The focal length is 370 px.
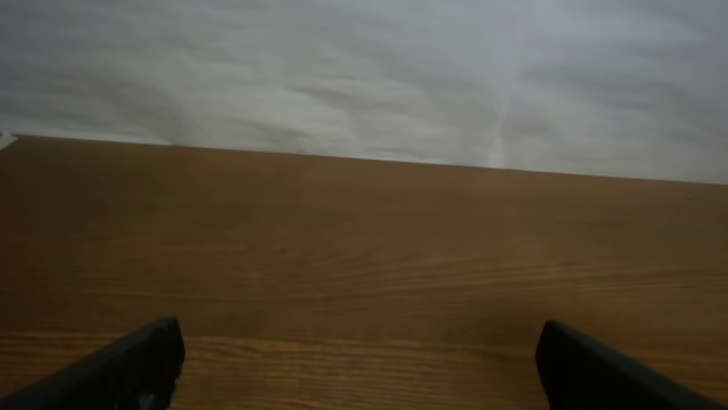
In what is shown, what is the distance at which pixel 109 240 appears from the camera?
0.41 m

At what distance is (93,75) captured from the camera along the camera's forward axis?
58.0 centimetres

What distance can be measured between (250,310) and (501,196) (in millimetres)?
412

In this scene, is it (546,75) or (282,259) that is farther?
(546,75)

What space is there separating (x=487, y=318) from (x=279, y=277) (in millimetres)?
207

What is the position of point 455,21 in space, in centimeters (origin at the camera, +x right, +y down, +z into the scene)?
(14.8, -27.3, 54.2)

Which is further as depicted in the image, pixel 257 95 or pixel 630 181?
pixel 630 181

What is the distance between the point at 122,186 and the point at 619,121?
79.0 centimetres

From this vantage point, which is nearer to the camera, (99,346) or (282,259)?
(99,346)

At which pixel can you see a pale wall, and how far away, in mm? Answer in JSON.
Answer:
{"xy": [364, 68], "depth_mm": 576}

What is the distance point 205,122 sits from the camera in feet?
2.03

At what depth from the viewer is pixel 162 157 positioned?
597 millimetres

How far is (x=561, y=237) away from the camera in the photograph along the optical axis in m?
0.48

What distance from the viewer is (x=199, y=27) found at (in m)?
0.55

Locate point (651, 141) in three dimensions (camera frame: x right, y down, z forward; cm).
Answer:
(51.8, -11.2, 64.1)

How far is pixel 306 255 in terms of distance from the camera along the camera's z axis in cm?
40.8

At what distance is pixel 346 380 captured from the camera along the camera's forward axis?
0.28 metres

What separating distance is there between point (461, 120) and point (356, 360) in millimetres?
453
